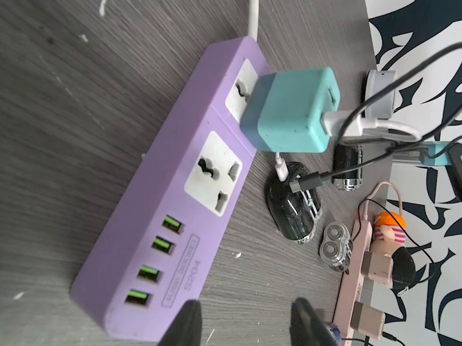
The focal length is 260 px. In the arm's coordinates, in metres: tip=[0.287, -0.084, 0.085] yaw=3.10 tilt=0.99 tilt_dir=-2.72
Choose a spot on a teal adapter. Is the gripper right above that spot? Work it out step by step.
Teal adapter: at (294, 96)
Going straight down, the gripper lands at: (172, 281)
Error right in the image ~ 0.055 m
Error up in the image ~ 0.083 m
Image right, in the arm's axes = (cos(yaw), sin(yaw)) = (cos(3.10), sin(3.10)) = (-0.999, 0.042)
Image up, in the arm's axes = (-sin(yaw), cos(yaw)) = (-0.042, -0.999)
Move = error right * image right + error up * image up = 0.055 * (-0.999, 0.042) + 0.083 * (-0.042, -0.999) = (-0.058, -0.081) m
New position = tip + move = (0.287, -0.084) + (-0.058, -0.081) = (0.229, -0.165) m
Distance to move = sqrt((-0.058)**2 + (-0.081)**2) = 0.100 m
Lined up (within 0.02 m)? 0.100 >= 0.02, so no
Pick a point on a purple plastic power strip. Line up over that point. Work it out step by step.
Purple plastic power strip: at (155, 198)
Going straight down, the gripper lands at: (172, 281)
Error right in the image ~ -0.005 m
Error up in the image ~ 0.037 m
Image right, in the arm's axes = (cos(yaw), sin(yaw)) = (cos(3.10), sin(3.10)) = (-0.999, 0.042)
Image up, in the arm's axes = (-sin(yaw), cos(yaw)) = (-0.042, -0.999)
Move = error right * image right + error up * image up = -0.005 * (-0.999, 0.042) + 0.037 * (-0.042, -0.999) = (0.003, -0.037) m
New position = tip + move = (0.287, -0.084) + (0.003, -0.037) = (0.290, -0.121) m
Distance to move = sqrt(0.003**2 + (-0.037)**2) = 0.037 m
Lined up already (within 0.02 m)? 0.037 >= 0.02, so no
